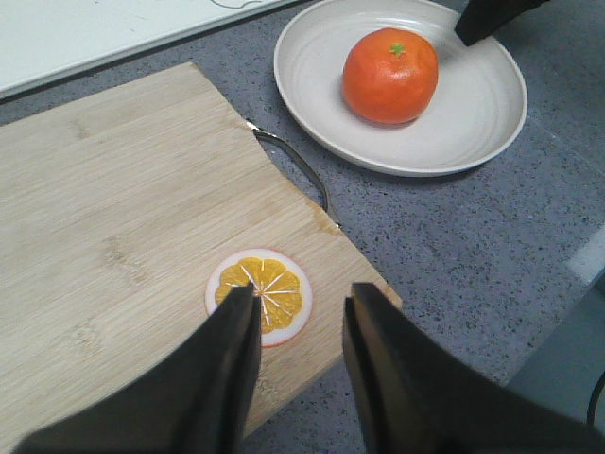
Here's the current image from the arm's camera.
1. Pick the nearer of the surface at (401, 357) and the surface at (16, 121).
the surface at (401, 357)
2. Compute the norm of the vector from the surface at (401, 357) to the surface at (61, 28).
0.399 metres
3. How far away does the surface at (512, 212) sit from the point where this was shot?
0.337 metres
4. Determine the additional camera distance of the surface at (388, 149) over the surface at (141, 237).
0.086 metres
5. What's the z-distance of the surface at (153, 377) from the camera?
0.075 metres
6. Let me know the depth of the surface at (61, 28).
0.375 metres
